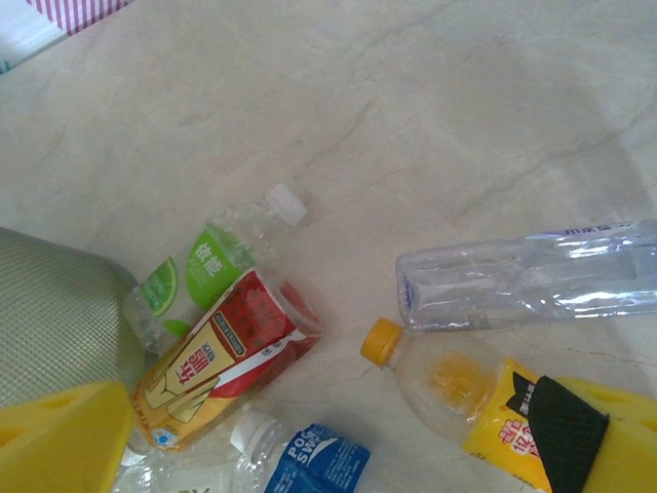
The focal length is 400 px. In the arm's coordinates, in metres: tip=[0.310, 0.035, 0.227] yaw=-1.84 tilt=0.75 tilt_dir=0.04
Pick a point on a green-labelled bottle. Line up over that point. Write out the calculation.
Green-labelled bottle: pixel (196, 271)
Where the gripper would land: (403, 367)
Gap right in the image: about -0.146 m
Gap up in the image: about 0.069 m
Image right, in the arm's axes = (cos(yaw), sin(yaw)) = (cos(-1.84), sin(-1.84)) = (-0.266, -0.964)
Image up, in the arm's axes = (-sin(yaw), cos(yaw)) = (0.964, -0.266)
Move = gap right * image right + gap up * image up = -0.146 * (-0.266, -0.964) + 0.069 * (0.964, -0.266) = (0.105, 0.122) m
New position = tip + move = (0.310, 0.035) + (0.105, 0.122) = (0.415, 0.157) m
Distance to move = sqrt(0.105^2 + 0.122^2) = 0.161 m
Lined up already (within 0.02 m)? 0.161 >= 0.02, so no
